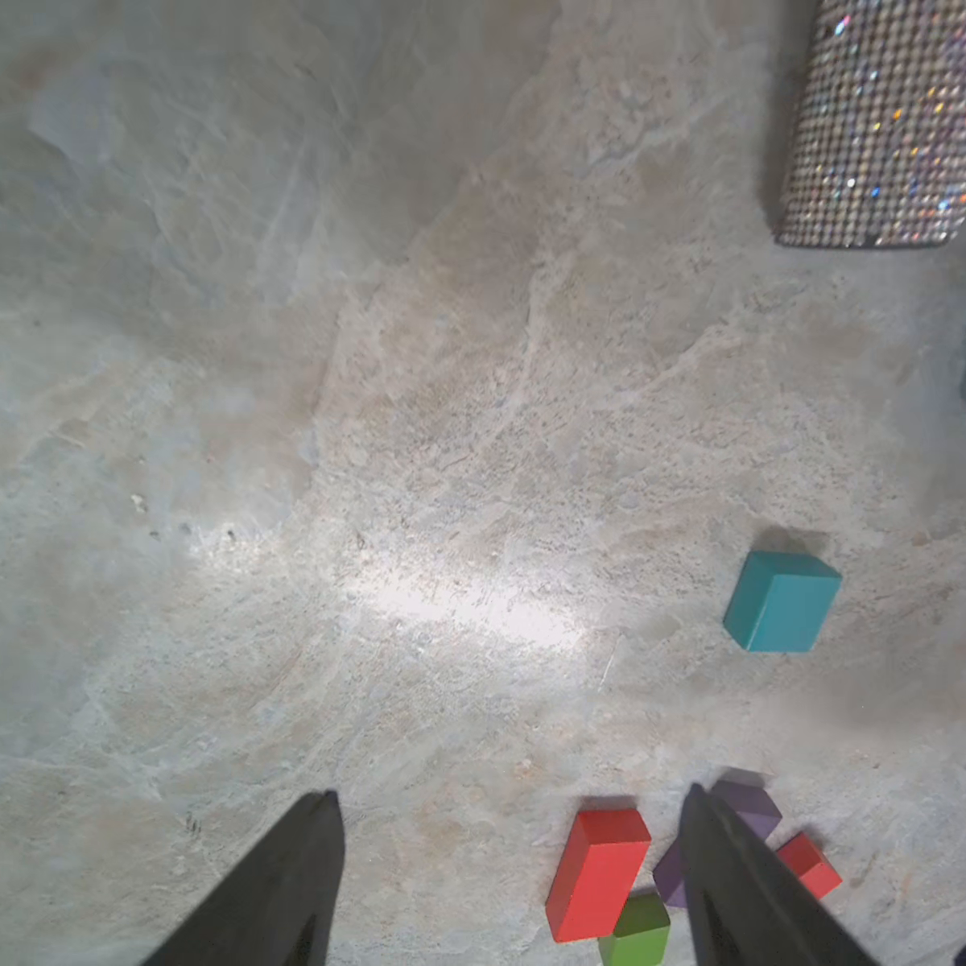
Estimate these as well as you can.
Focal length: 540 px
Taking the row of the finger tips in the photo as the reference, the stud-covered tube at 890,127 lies above it.
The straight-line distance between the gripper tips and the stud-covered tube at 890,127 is 14.6 cm.
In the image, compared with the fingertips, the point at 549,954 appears lower.
